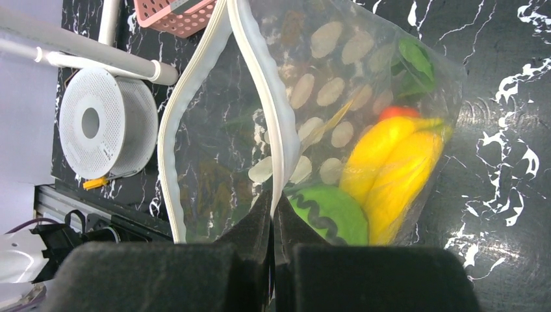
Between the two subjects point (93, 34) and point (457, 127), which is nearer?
point (457, 127)

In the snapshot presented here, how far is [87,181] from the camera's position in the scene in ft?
1.935

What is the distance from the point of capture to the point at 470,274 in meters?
0.295

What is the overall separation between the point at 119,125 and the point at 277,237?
0.453m

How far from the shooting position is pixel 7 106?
0.622 meters

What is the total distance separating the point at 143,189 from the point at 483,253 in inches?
20.64

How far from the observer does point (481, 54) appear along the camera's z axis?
28.8cm

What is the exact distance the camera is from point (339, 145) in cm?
18.2

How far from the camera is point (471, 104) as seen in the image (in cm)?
29.2

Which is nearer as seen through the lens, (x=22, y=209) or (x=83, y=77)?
(x=83, y=77)

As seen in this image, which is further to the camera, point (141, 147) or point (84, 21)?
point (84, 21)

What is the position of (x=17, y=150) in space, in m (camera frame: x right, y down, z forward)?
(-0.604, -0.020, 0.650)

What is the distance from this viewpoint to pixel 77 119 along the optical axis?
50.9 cm

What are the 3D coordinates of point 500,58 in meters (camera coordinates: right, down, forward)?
(0.226, -0.101, 0.281)

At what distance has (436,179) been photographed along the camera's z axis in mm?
309

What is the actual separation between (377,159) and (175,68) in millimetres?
419
